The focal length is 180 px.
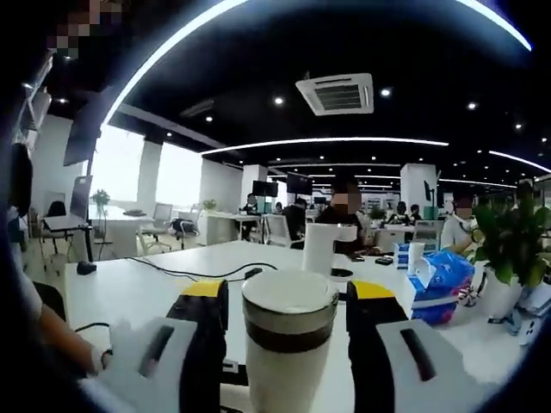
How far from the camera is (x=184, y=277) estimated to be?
20.90 inches

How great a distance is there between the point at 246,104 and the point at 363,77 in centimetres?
231.9

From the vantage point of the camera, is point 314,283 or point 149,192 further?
point 149,192

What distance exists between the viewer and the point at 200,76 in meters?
2.24

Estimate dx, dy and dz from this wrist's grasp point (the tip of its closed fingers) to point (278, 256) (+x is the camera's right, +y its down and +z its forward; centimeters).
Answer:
(-4.4, 25.1, 84.1)

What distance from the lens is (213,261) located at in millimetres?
763

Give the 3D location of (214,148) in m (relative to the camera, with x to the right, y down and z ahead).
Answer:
(-2.263, -1.717, 5.426)

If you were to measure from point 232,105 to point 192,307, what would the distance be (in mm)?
3871

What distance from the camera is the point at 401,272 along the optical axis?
663mm

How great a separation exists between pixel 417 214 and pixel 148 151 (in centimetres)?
719.2

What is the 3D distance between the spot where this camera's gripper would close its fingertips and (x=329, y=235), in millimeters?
571

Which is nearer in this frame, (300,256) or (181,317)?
(181,317)

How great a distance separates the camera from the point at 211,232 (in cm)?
376.7

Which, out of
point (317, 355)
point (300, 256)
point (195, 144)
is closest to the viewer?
point (317, 355)

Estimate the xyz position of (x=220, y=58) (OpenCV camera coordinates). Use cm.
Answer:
(-91.8, -206.8, 189.2)

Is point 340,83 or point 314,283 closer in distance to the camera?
point 314,283

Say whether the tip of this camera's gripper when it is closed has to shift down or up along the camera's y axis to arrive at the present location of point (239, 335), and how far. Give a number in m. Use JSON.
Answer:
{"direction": "down", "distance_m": 0.221}

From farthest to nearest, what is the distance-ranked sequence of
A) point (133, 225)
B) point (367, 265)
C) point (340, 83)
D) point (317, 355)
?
point (340, 83)
point (133, 225)
point (367, 265)
point (317, 355)

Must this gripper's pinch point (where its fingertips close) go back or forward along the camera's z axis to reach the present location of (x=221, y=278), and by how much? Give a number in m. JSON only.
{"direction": "forward", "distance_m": 0.461}

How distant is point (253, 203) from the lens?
15.782 ft

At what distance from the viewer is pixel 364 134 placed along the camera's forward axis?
3935mm

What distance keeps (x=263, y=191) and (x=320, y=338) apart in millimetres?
4408

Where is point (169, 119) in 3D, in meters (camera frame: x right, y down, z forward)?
(-2.715, -1.934, 3.324)

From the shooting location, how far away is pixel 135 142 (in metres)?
3.45

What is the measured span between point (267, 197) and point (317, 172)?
78.52 inches

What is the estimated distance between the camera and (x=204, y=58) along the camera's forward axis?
6.088 ft

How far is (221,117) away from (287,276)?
14.327 feet
